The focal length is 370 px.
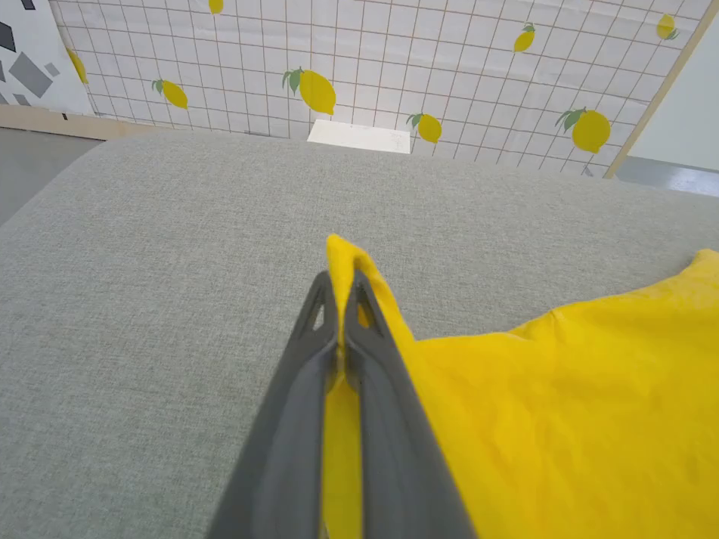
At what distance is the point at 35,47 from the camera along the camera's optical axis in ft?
2.391

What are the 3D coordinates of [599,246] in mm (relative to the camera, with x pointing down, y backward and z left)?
(-17, -279, -172)

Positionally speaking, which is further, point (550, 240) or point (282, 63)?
point (282, 63)

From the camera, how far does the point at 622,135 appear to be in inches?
31.54

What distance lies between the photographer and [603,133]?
802 mm

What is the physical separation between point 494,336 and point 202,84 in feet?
2.808

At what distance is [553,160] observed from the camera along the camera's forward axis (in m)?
0.856

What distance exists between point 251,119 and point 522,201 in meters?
0.719

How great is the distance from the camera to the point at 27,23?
27.25 inches

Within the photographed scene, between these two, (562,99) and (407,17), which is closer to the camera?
(407,17)

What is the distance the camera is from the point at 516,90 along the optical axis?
0.753 metres

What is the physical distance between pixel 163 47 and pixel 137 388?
2.731ft

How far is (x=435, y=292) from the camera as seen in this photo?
0.229m

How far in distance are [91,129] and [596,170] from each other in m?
1.244

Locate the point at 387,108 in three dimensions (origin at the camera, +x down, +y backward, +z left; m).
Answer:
(-0.352, -0.800, -0.058)

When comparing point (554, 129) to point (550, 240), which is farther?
point (554, 129)

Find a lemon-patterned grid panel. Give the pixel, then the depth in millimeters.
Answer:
(375, 66), 738 millimeters

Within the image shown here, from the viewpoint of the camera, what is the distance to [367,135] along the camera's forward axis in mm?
807
